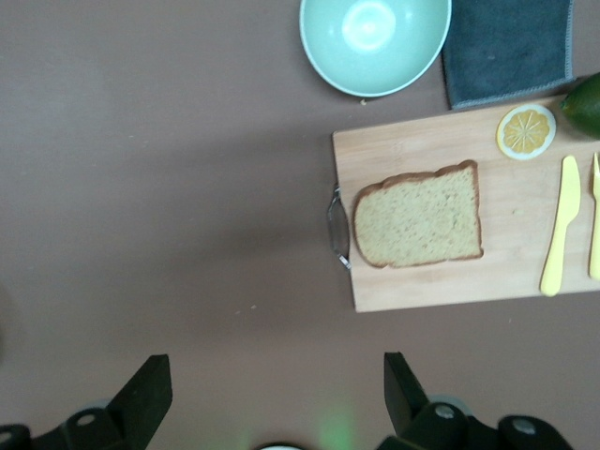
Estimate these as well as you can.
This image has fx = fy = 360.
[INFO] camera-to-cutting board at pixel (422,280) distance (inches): 18.1
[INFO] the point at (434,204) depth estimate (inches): 16.0
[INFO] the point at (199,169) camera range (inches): 17.3
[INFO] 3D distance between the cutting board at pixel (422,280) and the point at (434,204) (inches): 4.2
